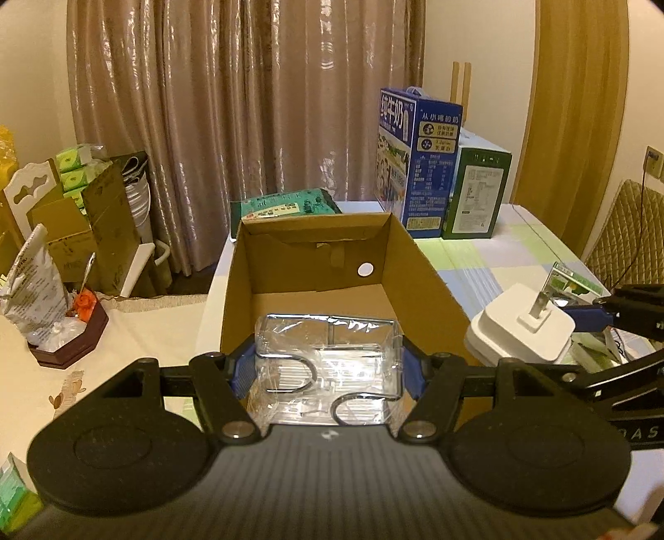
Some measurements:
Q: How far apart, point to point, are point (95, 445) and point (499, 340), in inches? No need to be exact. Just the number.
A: 7
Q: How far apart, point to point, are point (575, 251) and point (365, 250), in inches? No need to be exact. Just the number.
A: 41
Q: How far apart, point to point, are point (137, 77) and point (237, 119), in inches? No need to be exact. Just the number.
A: 23
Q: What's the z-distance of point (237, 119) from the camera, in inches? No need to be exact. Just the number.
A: 50
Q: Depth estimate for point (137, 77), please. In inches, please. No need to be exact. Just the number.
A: 42
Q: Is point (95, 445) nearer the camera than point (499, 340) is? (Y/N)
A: Y
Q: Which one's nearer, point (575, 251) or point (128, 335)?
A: point (128, 335)
